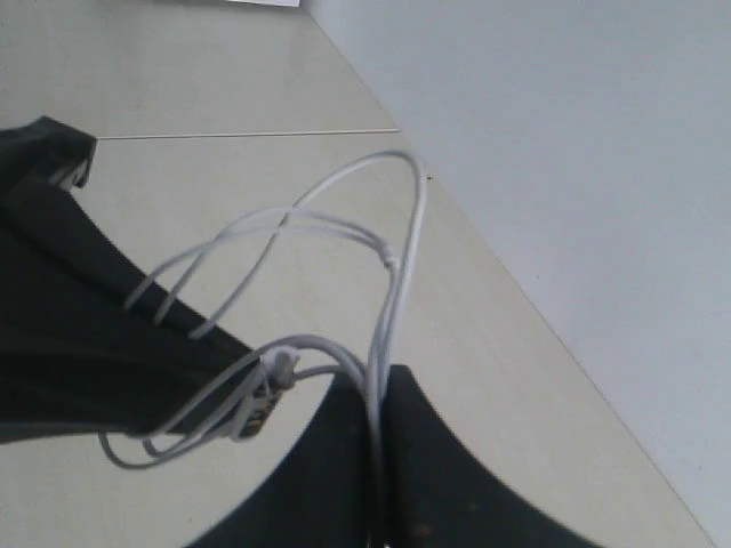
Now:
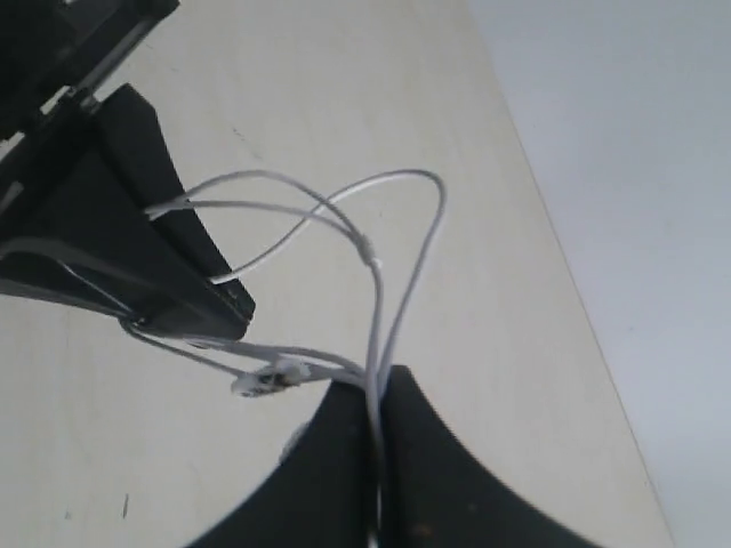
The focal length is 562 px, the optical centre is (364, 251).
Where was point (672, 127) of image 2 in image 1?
[671, 259]
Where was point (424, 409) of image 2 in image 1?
on the gripper
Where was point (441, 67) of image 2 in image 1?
[443, 249]
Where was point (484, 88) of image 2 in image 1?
[489, 256]
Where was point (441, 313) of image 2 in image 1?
hidden
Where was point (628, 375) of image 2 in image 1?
out of view
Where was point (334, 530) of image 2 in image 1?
on the gripper
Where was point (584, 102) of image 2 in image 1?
[582, 251]
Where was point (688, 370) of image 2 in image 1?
out of view
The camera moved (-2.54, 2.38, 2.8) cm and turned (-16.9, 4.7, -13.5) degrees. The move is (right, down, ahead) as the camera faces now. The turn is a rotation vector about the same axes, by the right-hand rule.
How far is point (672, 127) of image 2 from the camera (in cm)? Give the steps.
In image 1: (671, 259)
Lens distortion: small
Without the rotation = (671, 259) rotated by (16.9, -4.7, 13.5) degrees = (629, 160)
Parallax in x = 629 - 672 = -43 px
Pixels from centre = 629 - 364 = 265 px
Depth = (focal length * move right - pixels from centre * move ahead) / parallax = (562 * (-2.54) - 265 * 2.8) / (-43) = (-1427.48 - 742) / (-43) = -2169.48 / (-43) = 50.5 cm
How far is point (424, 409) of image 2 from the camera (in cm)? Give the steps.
In image 1: it moves with the camera, so can't triangulate
Depth by eye: about 9.6 cm
